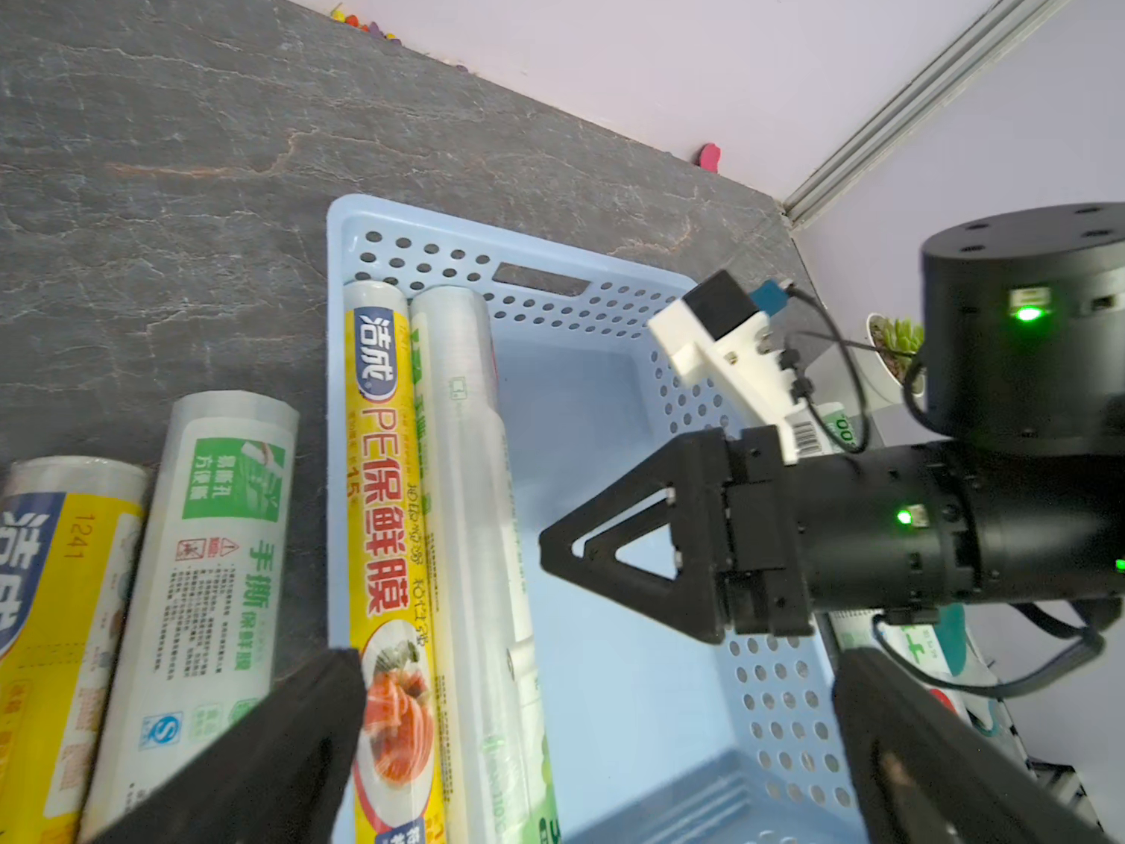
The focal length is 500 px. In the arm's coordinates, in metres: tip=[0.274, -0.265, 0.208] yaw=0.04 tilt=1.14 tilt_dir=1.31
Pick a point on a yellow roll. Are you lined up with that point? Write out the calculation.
Yellow roll: at (383, 539)
Where the gripper would land if lowered straight down: (384, 711)
Offset right in the image ≈ -0.015 m
Offset up in the image ≈ 0.062 m
Image right, in the arm's axes = (cos(yaw), sin(yaw)) = (cos(0.04), sin(0.04)) = (0.999, 0.040)
Image up, in the arm's axes = (-sin(yaw), cos(yaw)) = (-0.040, 0.999)
Move = offset right × image right + offset up × image up = -0.015 × (0.999, 0.040) + 0.062 × (-0.040, 0.999) = (-0.017, 0.061) m
New position = tip + move = (0.274, -0.265) + (-0.017, 0.061) = (0.257, -0.204) m
Length of the move = √((-0.017)² + 0.061²) = 0.063 m
Lined up (within 0.02 m)? 0.063 ≥ 0.02, so no
